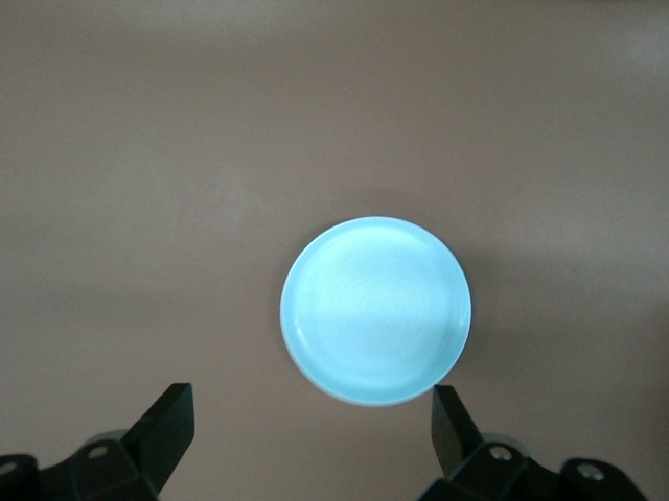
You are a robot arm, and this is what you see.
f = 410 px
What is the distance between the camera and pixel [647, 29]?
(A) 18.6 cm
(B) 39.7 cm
B
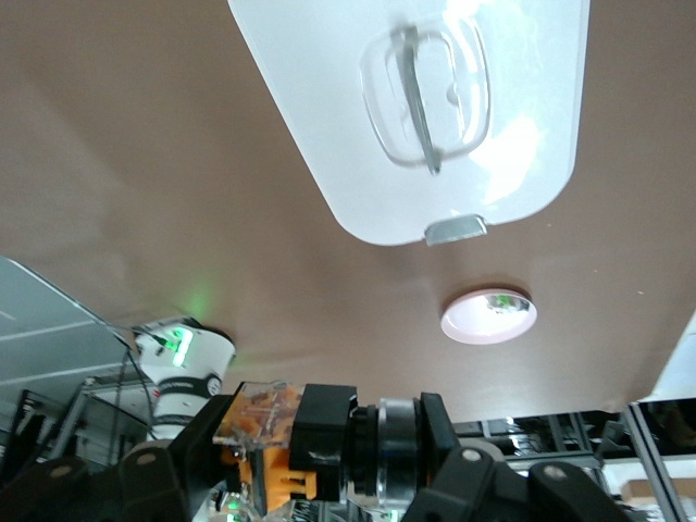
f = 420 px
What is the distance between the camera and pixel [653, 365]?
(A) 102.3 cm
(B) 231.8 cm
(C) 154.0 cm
A
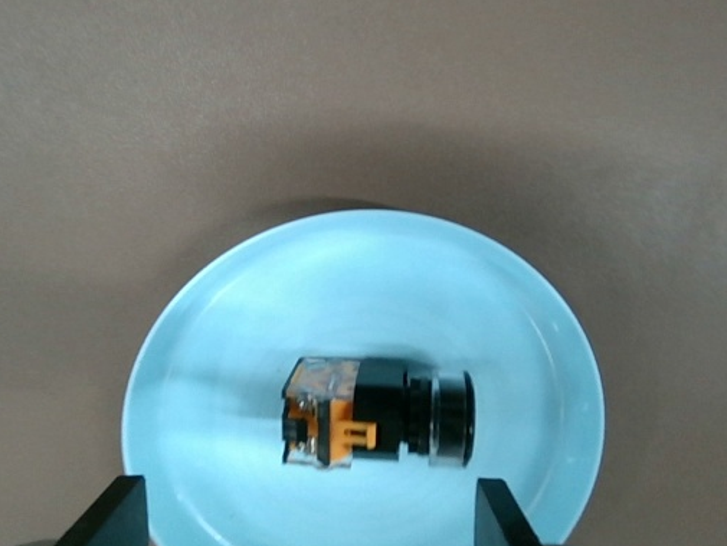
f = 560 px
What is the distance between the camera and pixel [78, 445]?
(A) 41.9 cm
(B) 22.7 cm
B
